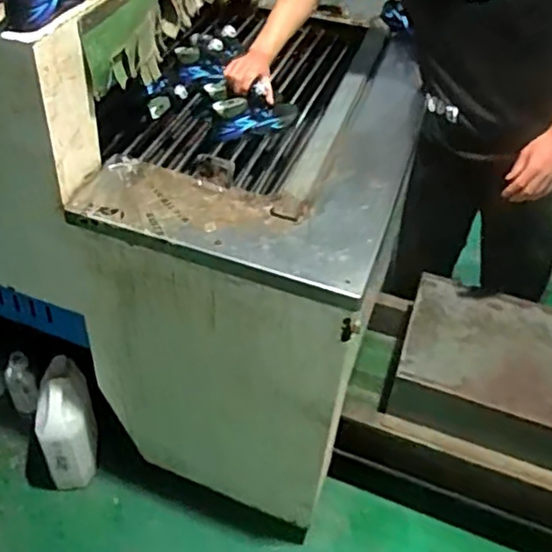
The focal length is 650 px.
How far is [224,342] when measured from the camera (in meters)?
1.161

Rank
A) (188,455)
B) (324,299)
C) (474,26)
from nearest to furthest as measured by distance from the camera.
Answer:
(324,299)
(474,26)
(188,455)

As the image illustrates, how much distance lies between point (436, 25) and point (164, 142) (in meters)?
0.591

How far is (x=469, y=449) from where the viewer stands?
57.82 inches

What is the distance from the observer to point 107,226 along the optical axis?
1038 millimetres

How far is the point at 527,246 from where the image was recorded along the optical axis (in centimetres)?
149.6

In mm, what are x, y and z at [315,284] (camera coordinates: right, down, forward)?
(57, 10, 978)

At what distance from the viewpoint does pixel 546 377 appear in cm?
142.0

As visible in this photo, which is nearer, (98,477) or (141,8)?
(141,8)

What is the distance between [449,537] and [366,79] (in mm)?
1088

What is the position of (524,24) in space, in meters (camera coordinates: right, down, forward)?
(0.454, -0.463, 1.192)

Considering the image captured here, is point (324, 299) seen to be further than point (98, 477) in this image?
No

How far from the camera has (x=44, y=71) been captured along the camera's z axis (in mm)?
873

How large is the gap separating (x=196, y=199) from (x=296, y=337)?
0.924ft

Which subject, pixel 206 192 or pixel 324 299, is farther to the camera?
pixel 206 192

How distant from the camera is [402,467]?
5.071ft

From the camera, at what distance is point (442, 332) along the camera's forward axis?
149.0 cm

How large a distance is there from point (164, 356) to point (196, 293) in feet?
0.758

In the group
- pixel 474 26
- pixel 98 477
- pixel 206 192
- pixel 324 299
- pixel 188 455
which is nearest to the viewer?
pixel 324 299

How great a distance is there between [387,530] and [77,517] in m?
0.733

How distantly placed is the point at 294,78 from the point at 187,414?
83.0 centimetres

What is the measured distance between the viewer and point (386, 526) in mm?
1641

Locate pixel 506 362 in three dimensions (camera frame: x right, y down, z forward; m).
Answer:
(0.476, 0.173, 1.441)
